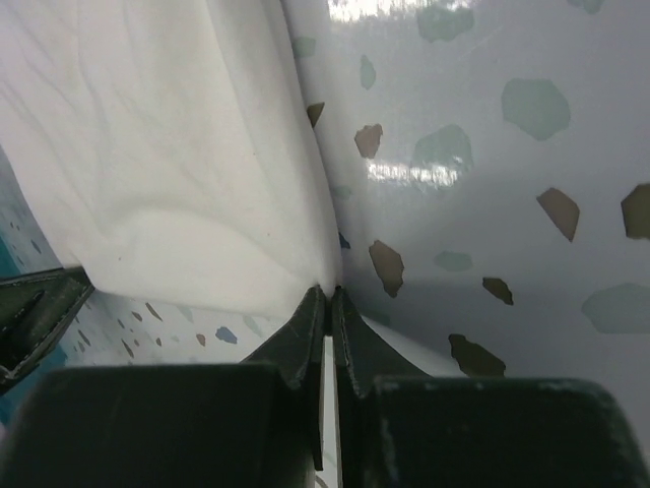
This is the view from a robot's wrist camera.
In the real scene, the surface at (306, 70) and the surface at (408, 58) are separated by three centimetres, point to point.
In the real scene, the surface at (185, 283) and the surface at (210, 326) are separated by four centimetres, point to point.
In the real scene, the surface at (194, 159) and the surface at (560, 129) are separated by twelve centimetres, point to point.
Looking through the camera, the surface at (185, 283) is about twenty centimetres away.
From the viewpoint of this photo, the surface at (560, 129) is nine centimetres away.
The surface at (210, 326) is at a depth of twenty-three centimetres.
Between the surface at (168, 129) and the surface at (408, 58), the greater distance from the camera belongs to the surface at (168, 129).
Along the camera's viewing axis, the surface at (306, 70) is twelve centimetres out.
